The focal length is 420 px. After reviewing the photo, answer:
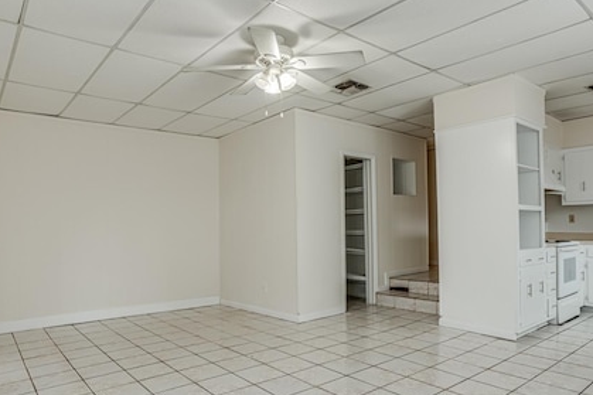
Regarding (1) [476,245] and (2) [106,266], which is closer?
(1) [476,245]

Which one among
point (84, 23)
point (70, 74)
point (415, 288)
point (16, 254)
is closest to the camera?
point (84, 23)

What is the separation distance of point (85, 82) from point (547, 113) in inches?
227

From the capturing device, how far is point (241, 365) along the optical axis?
3590 mm

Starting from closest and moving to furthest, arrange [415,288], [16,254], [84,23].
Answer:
[84,23], [16,254], [415,288]

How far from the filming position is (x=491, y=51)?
12.4 ft

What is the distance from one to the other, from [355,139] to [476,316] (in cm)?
288

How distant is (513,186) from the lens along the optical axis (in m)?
4.41

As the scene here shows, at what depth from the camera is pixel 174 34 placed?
331 cm

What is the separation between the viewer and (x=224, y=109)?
208 inches

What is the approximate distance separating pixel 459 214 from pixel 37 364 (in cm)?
457

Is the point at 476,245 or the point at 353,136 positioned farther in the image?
the point at 353,136

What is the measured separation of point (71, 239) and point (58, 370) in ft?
7.49

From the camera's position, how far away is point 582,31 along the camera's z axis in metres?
3.44

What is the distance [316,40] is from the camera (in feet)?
11.3

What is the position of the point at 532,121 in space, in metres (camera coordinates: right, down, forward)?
(2.57, -0.82, 4.70)

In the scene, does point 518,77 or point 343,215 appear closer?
point 518,77

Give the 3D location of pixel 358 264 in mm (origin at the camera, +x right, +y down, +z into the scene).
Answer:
(1023, 1107, 6876)

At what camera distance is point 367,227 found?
20.7ft

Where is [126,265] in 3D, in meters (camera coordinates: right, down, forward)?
(-2.39, 0.96, 5.82)

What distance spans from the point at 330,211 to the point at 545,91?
285 centimetres

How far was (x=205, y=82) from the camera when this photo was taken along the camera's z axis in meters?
4.33

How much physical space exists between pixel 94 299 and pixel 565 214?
6858 millimetres
